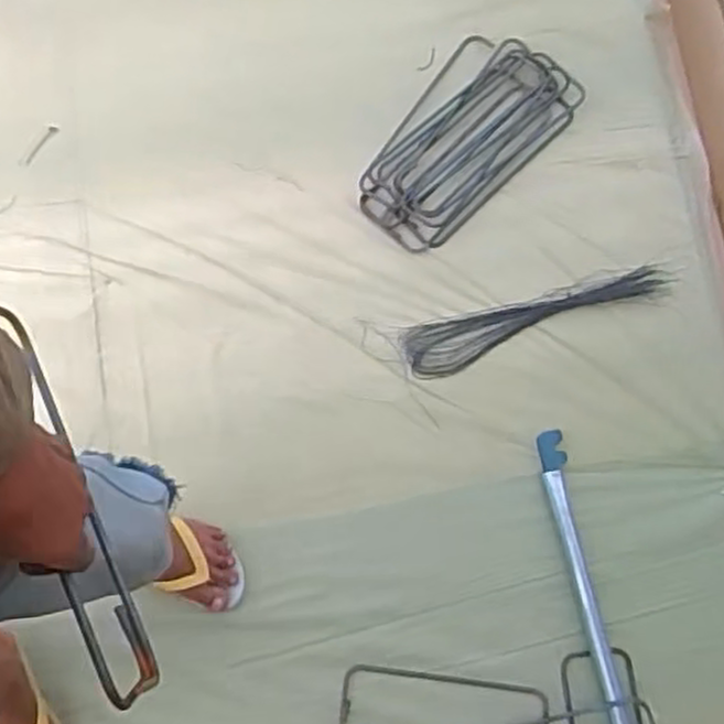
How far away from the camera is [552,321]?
1.346 meters

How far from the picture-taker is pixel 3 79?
145.9 cm

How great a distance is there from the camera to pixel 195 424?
1.348 meters

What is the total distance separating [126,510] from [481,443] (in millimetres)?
667

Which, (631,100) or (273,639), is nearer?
(273,639)

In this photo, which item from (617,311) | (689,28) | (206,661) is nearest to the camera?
(206,661)

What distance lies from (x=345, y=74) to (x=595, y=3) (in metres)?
0.469

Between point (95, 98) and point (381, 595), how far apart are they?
989mm

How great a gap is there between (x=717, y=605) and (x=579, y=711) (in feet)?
0.892

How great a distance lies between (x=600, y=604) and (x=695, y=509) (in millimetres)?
214

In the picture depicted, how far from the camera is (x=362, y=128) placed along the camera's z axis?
1418 millimetres

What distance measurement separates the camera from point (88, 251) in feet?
4.516

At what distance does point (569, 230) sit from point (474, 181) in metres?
0.183

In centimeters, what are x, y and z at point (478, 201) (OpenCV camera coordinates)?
(19.6, -27.0, 136.5)

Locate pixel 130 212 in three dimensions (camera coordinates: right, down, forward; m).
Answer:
(-0.389, -0.252, 1.371)

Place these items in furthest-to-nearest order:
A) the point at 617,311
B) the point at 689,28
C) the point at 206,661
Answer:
the point at 689,28
the point at 617,311
the point at 206,661

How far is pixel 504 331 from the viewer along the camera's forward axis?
4.371 ft

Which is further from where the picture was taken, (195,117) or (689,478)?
(195,117)

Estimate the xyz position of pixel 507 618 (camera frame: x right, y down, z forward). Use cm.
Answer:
(21.8, 38.4, 122.9)

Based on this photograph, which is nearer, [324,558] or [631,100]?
[324,558]

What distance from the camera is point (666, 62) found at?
145.4 centimetres

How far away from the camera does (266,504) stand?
1.301m

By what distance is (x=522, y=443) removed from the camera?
1297 millimetres
